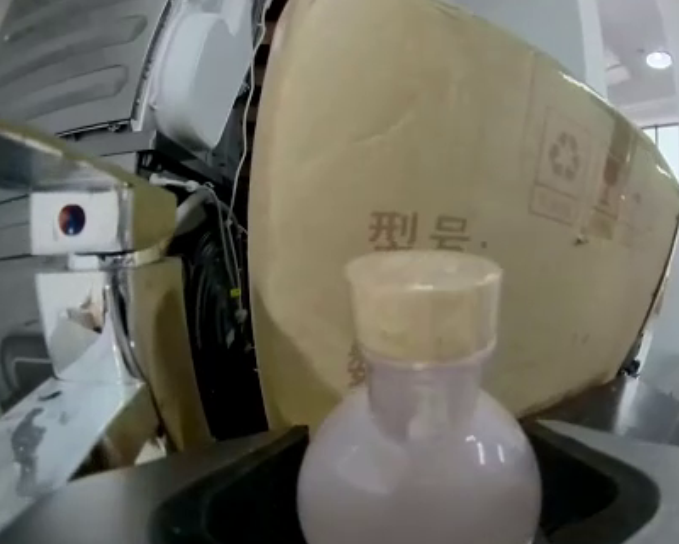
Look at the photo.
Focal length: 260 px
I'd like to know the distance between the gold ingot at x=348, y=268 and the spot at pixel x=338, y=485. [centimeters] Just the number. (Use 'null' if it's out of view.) null
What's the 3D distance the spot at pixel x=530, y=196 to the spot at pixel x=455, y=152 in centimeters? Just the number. 5.8
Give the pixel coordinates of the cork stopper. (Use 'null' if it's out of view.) x=420, y=305
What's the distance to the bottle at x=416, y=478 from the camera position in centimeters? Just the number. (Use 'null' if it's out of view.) 5.3
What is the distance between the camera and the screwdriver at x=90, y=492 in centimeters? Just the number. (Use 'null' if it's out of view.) null
